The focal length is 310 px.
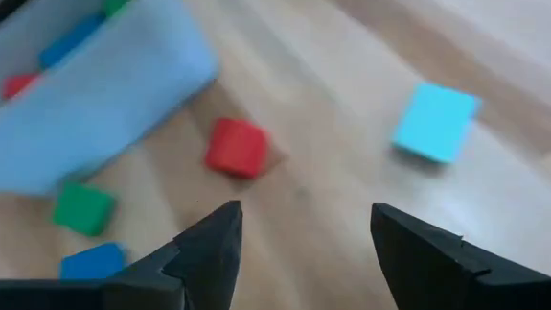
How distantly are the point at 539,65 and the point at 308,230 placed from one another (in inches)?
6.04

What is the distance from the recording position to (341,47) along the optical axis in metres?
0.21

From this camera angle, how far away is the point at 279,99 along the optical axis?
214 mm

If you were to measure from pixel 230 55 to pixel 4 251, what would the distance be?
241 mm

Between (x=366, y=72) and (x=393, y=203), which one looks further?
(x=366, y=72)

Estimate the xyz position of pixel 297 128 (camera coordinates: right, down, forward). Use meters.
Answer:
(0.014, -0.017, 0.202)

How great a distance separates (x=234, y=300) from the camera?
0.17m

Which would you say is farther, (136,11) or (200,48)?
(200,48)

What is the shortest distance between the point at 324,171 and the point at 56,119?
0.524ft

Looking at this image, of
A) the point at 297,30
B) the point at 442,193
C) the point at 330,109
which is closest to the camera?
the point at 442,193

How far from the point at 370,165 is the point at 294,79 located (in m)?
0.08

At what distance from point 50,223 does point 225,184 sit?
0.15m

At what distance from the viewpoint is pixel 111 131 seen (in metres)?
0.21

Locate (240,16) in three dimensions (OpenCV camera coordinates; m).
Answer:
(-0.029, -0.113, 0.257)

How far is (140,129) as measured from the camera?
225mm

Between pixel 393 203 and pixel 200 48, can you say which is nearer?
pixel 393 203

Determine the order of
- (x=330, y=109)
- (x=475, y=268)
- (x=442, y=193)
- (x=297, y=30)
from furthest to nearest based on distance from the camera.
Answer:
(x=297, y=30)
(x=330, y=109)
(x=442, y=193)
(x=475, y=268)

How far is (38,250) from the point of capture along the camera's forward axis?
0.24 meters

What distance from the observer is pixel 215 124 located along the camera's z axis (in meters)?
0.23

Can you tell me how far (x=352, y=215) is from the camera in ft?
0.56

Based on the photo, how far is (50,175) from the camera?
0.21m

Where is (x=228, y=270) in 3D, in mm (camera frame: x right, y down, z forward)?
(-13, 32, 87)

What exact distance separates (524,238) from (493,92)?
78 mm
